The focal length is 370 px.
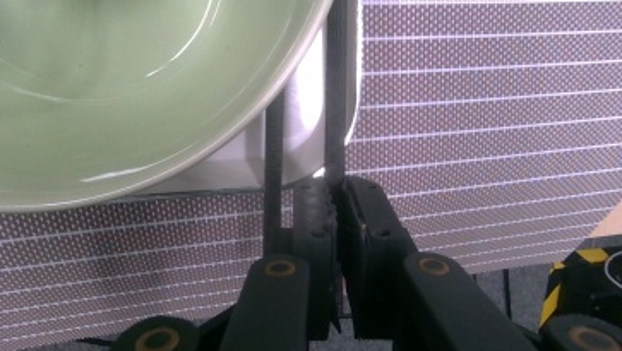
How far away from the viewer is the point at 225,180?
0.129m

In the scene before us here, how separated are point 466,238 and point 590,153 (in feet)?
0.228

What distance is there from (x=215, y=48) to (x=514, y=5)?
0.124 meters

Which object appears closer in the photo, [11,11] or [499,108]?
[11,11]

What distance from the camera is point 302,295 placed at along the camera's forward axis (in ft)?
0.206

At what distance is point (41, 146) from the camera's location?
0.085m

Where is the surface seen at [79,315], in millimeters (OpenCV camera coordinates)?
(-104, 63, 161)

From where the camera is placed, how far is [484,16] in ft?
0.500

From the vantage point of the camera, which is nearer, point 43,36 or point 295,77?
point 43,36

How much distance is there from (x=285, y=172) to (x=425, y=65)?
0.232 ft

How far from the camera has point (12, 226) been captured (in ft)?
0.418

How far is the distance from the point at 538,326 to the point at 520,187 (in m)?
1.210

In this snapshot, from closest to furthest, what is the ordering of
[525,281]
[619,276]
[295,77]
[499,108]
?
1. [295,77]
2. [499,108]
3. [525,281]
4. [619,276]

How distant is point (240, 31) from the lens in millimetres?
104

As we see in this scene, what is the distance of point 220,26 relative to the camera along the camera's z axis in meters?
0.112

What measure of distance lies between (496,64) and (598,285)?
1318 mm

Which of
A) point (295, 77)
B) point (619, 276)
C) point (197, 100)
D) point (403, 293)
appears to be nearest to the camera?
point (403, 293)

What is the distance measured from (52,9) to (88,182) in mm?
69

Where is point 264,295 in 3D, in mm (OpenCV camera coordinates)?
(-8, 20, 62)

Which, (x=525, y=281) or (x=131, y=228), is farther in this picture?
(x=525, y=281)

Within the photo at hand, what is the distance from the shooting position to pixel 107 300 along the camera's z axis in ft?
0.517

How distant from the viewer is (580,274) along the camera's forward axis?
3.669 ft

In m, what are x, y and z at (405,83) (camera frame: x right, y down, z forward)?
(0.037, -0.037, 0.150)
